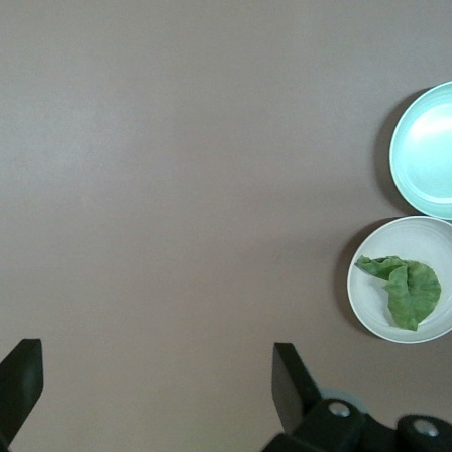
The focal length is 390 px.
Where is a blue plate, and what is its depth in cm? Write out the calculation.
Pixel: (447, 138)
Endpoints: (445, 83), (445, 219)
Span in pixels = 219 - 83 = 136 px
Real span ≈ 19.5 cm
Depth = focal length · real span / span in pixels = 390 · 19.5 / 136 = 55.9 cm
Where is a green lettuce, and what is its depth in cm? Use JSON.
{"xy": [414, 290], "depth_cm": 58.9}
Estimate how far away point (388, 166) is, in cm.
58.4
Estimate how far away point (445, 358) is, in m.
0.62
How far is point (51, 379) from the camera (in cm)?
64.5
